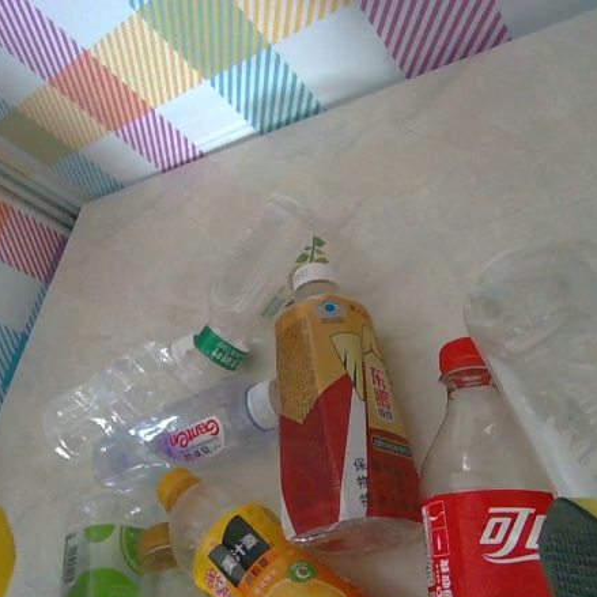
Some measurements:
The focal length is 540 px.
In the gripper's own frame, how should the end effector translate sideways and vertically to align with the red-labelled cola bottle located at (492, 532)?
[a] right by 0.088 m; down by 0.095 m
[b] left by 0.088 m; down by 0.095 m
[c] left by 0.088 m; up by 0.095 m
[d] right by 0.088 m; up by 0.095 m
a
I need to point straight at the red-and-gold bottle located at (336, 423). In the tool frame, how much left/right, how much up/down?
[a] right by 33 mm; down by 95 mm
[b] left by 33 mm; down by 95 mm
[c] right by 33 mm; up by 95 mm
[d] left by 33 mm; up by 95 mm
a
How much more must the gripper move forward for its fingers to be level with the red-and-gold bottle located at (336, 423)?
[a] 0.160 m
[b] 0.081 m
a
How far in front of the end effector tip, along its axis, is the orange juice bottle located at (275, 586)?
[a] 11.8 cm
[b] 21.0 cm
a
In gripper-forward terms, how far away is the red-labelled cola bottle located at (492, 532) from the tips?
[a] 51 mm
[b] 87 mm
b
